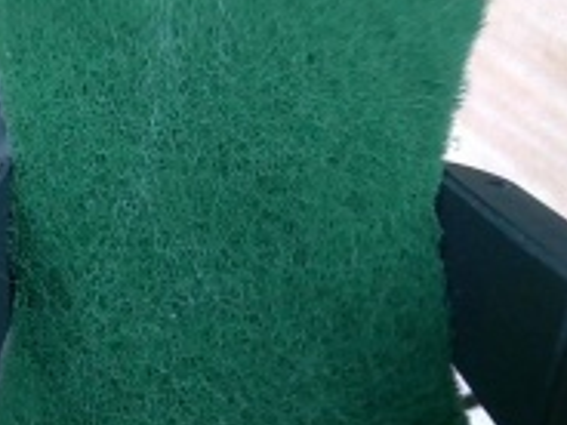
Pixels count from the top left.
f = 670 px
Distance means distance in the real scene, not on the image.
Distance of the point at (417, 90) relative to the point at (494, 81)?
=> Around 0.203 meters.
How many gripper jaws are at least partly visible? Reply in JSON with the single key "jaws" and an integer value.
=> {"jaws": 2}
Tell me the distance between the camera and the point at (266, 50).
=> Around 0.091 meters.
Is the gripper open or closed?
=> Open, jaws wide apart
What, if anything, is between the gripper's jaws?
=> A green, fibrous scouring pad
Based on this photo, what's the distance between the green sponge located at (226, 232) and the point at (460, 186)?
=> Around 0.033 meters.
